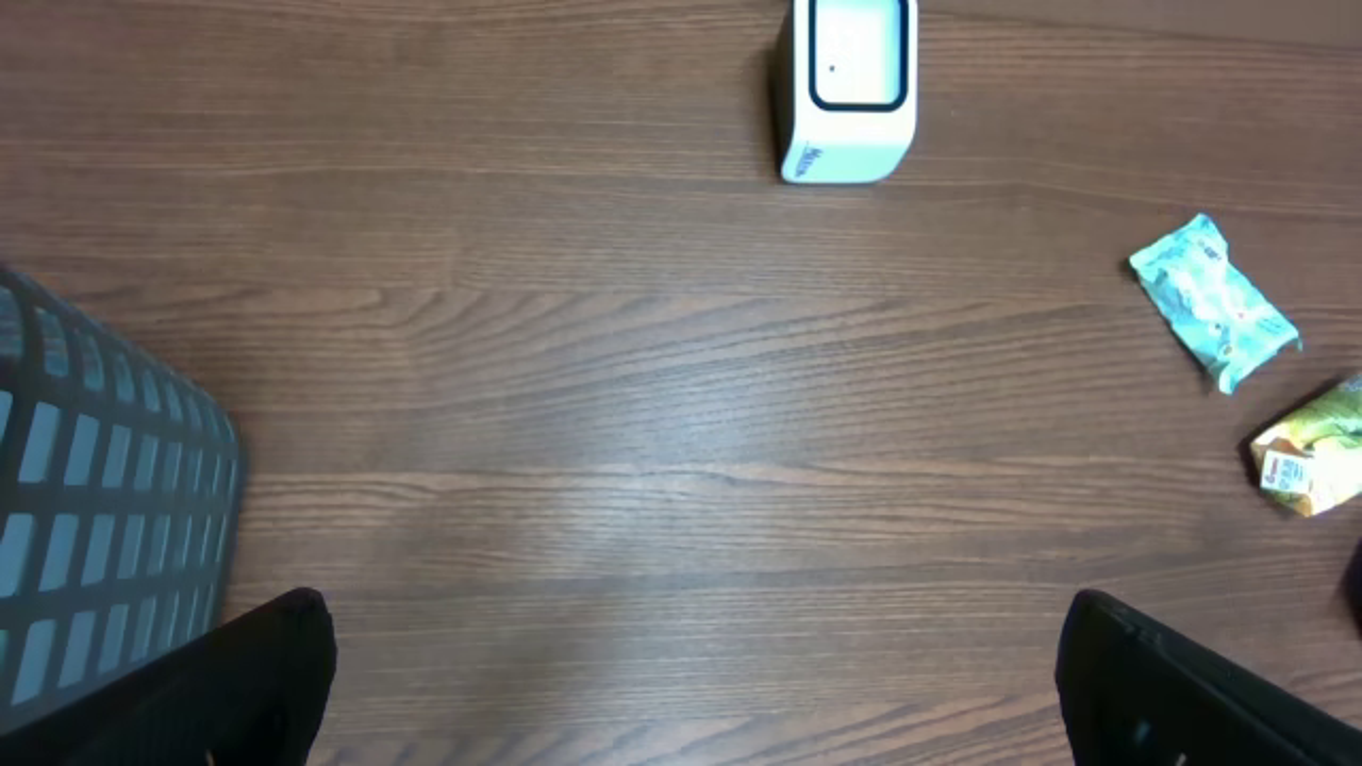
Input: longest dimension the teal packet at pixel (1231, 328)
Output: 120mm.
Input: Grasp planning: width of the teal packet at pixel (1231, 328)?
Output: 69mm.
